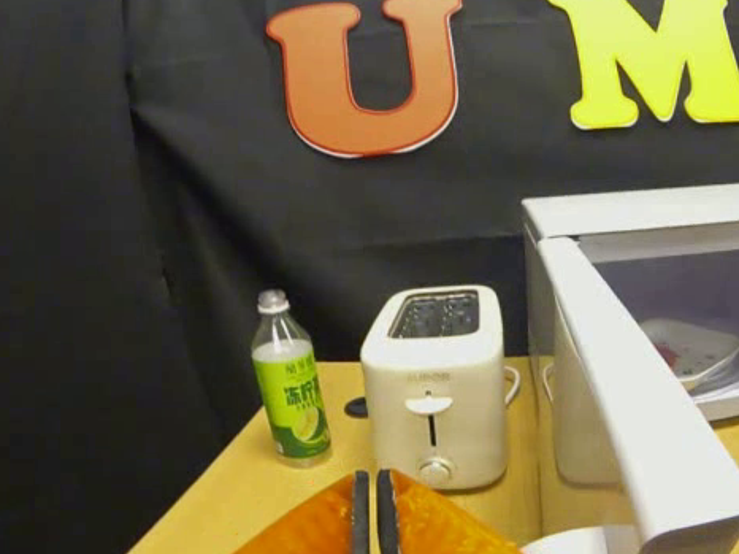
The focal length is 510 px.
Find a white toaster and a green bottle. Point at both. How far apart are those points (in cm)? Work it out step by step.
White toaster: at (435, 335), depth ≈ 42.3 cm
Green bottle: at (281, 348), depth ≈ 44.0 cm
Offset in the image plane ≈ 13.7 cm
Depth offset = 44.0 − 42.3 = 1.7 cm
Total distance = √(offset in the image plane² + depth offset²) = √(13.7² + 1.7²) = 13.8 cm
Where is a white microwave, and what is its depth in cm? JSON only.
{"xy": [717, 292], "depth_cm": 54.3}
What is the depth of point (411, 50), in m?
0.713
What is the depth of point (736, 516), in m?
0.076
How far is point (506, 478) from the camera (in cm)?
41.2
